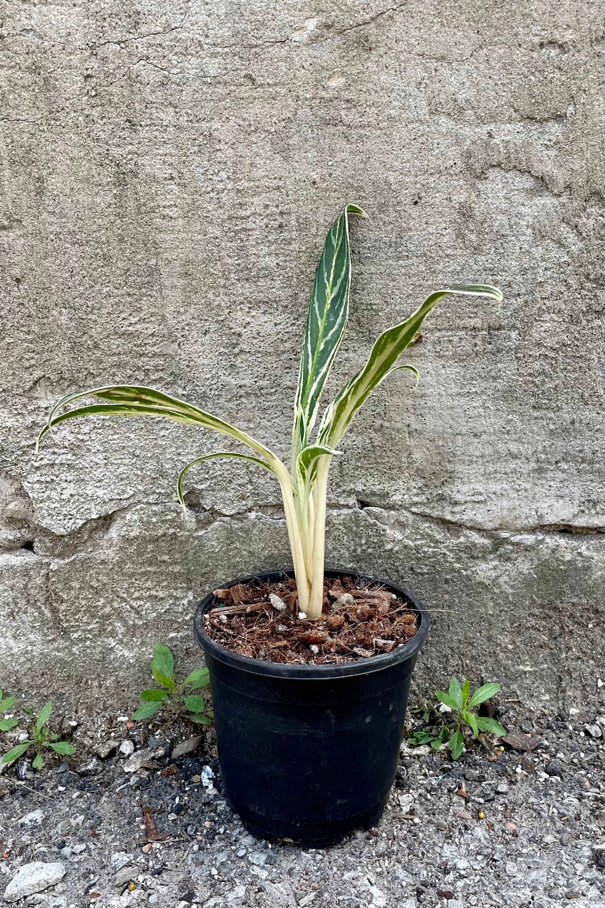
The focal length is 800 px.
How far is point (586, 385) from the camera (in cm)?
61.8
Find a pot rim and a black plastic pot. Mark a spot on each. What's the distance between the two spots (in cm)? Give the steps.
Pot rim: pixel (311, 669), depth ≈ 48.9 cm
Black plastic pot: pixel (307, 734), depth ≈ 50.6 cm
Gap across the image ≈ 4.5 cm
Depth gap = 50.6 − 48.9 = 1.7 cm
Straight-line distance = √(gap across the image² + depth gap²) = √(4.5² + 1.7²) = 4.8 cm
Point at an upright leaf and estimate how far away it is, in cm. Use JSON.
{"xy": [324, 327], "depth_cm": 56.6}
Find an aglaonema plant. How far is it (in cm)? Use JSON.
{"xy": [305, 416], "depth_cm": 54.7}
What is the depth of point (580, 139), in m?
0.596
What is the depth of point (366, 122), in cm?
59.4
